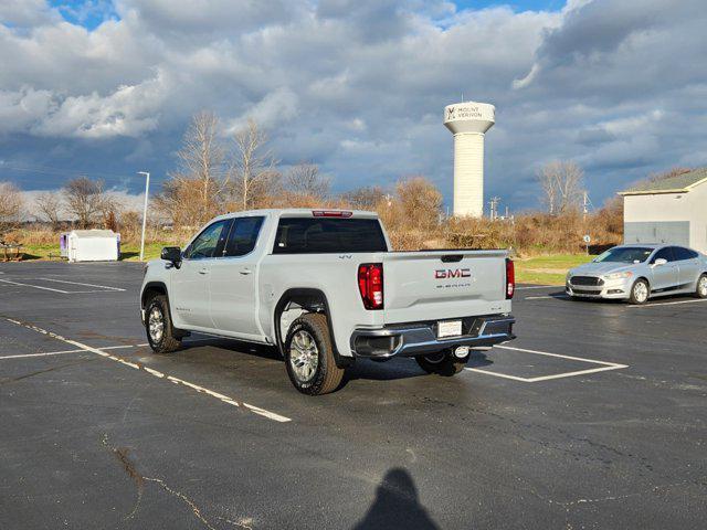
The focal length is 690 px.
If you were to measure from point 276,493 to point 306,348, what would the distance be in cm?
284

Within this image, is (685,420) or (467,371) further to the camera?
(467,371)

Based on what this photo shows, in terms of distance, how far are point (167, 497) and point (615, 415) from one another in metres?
4.21

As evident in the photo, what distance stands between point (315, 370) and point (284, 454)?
73.5 inches

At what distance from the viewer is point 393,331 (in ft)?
21.5

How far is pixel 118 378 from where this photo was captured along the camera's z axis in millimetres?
8297

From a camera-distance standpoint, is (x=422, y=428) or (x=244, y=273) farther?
(x=244, y=273)

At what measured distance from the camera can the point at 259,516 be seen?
164 inches

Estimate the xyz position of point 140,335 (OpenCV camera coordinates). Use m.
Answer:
(-3.73, 1.23, 12.11)

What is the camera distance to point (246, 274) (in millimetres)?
8102

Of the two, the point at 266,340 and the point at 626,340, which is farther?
the point at 626,340

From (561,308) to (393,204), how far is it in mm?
50507

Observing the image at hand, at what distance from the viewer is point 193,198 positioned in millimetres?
65062

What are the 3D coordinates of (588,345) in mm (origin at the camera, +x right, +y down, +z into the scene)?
(3706, 1264, 10914)

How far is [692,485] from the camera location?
15.4 ft

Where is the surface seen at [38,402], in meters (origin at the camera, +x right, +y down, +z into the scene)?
(-3.22, 1.41, 7.07)

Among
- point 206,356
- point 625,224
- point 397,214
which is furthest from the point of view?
point 397,214

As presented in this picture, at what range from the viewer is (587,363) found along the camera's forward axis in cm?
924

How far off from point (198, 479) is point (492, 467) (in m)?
2.10

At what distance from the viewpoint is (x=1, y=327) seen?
13.2 meters

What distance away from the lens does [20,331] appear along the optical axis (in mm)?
12531

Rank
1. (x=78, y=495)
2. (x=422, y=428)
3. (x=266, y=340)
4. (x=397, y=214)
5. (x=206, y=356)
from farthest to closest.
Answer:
1. (x=397, y=214)
2. (x=206, y=356)
3. (x=266, y=340)
4. (x=422, y=428)
5. (x=78, y=495)

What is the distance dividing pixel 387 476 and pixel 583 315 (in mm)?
11372
